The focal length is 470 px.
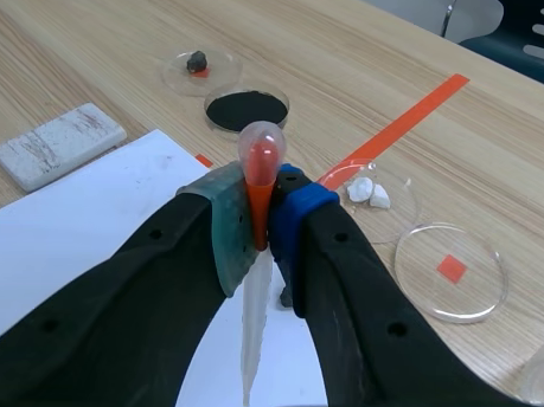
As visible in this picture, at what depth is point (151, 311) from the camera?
0.082 metres

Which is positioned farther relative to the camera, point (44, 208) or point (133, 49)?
point (133, 49)

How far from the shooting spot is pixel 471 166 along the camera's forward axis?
452 millimetres

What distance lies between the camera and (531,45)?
1.155m

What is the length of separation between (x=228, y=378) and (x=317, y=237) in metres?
0.257

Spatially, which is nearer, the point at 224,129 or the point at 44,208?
the point at 44,208

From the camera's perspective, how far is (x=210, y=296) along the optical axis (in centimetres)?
10.5

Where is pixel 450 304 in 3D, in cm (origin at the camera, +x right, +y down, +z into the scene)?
(13.8, 7.8, 35.3)

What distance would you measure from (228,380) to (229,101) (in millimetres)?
296

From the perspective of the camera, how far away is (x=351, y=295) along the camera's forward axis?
0.242 ft

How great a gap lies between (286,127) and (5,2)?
45.1 centimetres

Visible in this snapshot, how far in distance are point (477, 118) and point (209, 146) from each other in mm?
297

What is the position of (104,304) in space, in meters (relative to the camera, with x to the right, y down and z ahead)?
(-0.025, 0.015, 0.071)

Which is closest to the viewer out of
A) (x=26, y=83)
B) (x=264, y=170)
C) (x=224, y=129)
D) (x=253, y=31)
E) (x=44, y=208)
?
(x=264, y=170)

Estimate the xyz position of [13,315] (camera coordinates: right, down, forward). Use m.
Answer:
(-0.182, 0.079, 0.345)

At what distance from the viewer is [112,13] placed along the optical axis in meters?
0.624

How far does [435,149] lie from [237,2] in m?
0.370

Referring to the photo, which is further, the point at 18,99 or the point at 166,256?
the point at 18,99

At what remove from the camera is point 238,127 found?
47.6 centimetres

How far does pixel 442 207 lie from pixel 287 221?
0.347 meters

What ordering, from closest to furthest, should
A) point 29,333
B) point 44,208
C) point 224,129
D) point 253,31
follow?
point 29,333, point 44,208, point 224,129, point 253,31

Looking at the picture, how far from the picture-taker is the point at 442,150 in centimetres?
46.5

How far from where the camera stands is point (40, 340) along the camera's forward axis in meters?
0.065
